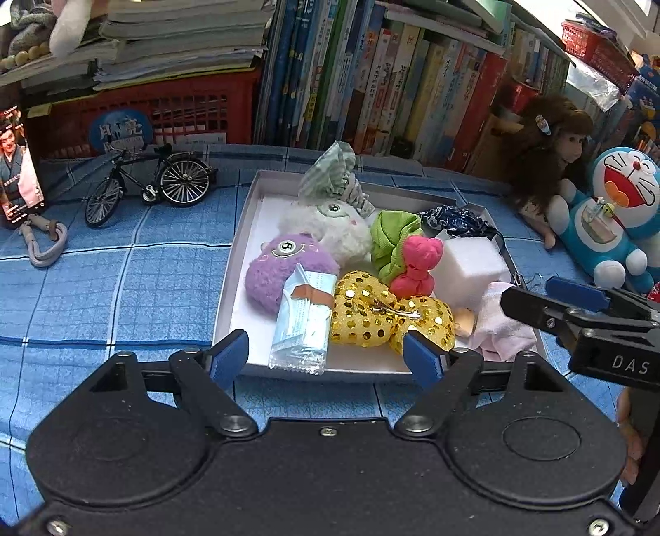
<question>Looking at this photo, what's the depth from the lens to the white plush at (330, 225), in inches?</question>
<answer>roughly 11.3 inches</answer>
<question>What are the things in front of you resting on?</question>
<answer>A blue checked cloth</answer>
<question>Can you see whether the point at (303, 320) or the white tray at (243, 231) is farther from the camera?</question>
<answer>the white tray</answer>
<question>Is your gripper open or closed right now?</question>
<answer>The gripper is open.</answer>
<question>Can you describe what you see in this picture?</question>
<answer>A shallow white box of small soft toys, hair accessories and other bits sits on a blue checked cloth, with books, a model bicycle and more toys around it and black gripper parts in the foreground.</answer>
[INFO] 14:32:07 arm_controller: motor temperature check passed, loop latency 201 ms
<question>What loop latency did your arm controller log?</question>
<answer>201 ms</answer>
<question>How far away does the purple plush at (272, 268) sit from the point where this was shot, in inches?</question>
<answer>roughly 9.9 inches</answer>
